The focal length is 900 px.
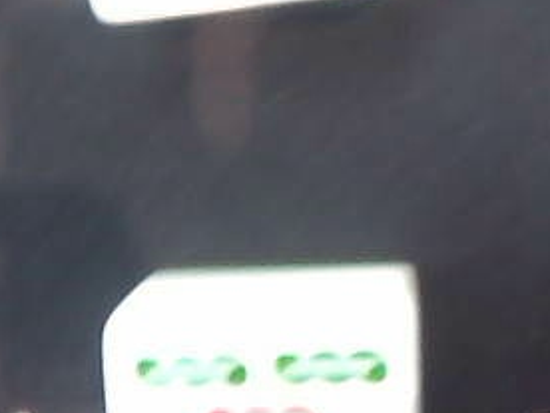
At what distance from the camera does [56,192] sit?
15.4 centimetres

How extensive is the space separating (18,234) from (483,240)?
7.7 centimetres

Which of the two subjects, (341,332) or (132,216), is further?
(132,216)

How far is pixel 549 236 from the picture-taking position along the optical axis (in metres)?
0.144

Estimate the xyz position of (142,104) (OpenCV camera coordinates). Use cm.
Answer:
(-2.2, -1.7, 14.9)

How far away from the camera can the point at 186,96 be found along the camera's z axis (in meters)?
0.148

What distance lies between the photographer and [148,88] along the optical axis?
0.486 feet

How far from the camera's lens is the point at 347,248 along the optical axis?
0.488 feet

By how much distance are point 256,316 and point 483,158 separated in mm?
44

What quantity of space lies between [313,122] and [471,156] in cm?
2.6

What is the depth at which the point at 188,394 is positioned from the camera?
0.135 m

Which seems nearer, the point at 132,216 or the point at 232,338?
the point at 232,338

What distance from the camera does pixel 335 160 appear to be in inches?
5.76

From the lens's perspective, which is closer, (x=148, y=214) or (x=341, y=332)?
(x=341, y=332)

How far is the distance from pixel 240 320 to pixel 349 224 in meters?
0.027

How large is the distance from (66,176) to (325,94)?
0.148 feet

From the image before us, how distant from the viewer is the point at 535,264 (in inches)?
5.70

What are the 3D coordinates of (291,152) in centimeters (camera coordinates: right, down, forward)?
(0.3, -0.9, 14.7)

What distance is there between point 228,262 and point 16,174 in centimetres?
3.8

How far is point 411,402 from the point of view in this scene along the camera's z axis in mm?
131

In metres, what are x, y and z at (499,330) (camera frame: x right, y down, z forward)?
(0.037, 0.020, 0.148)
